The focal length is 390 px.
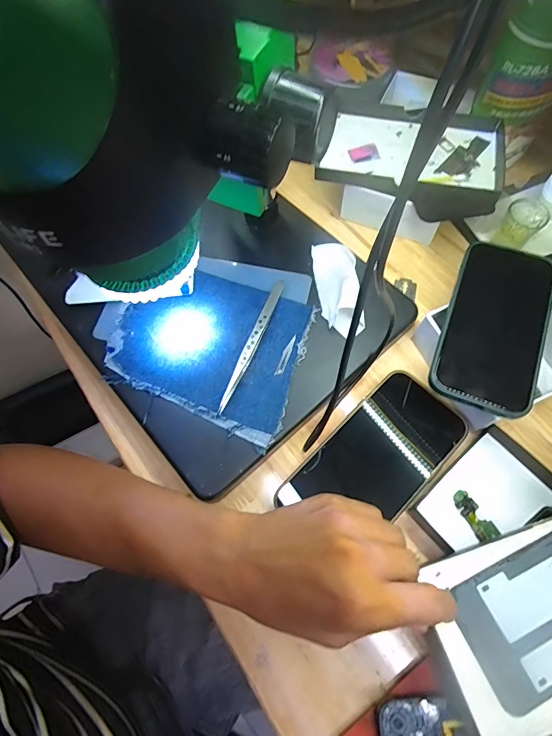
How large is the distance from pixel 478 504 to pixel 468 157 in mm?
328

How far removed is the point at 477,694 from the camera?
0.24m

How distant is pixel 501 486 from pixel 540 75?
0.36 metres

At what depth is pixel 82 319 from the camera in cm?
36.4

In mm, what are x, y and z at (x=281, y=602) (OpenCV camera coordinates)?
(3, 130, 216)

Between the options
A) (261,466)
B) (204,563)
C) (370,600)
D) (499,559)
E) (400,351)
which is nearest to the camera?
(370,600)

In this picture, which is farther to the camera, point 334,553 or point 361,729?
point 361,729

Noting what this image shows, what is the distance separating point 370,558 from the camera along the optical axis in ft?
0.69

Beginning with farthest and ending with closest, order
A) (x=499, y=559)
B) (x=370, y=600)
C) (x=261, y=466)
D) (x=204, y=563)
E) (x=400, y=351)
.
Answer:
(x=400, y=351)
(x=261, y=466)
(x=499, y=559)
(x=204, y=563)
(x=370, y=600)

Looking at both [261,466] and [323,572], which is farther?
[261,466]

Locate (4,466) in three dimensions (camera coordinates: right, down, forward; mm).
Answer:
(-202, 73, 291)

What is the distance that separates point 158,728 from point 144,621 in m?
0.09

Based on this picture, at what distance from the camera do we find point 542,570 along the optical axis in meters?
0.27

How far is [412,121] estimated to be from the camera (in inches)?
16.26

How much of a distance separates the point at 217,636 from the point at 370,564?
0.26 metres

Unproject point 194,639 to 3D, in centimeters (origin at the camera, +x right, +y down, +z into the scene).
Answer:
(-8.0, 26.8, 38.7)

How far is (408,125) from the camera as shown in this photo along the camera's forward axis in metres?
0.41

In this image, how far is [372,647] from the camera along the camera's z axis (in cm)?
27.7

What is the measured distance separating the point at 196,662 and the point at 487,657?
264mm

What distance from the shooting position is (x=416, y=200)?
37.9 centimetres

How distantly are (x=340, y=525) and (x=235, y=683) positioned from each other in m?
0.28

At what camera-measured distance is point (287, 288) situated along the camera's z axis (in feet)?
1.21

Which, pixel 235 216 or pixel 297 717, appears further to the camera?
pixel 235 216
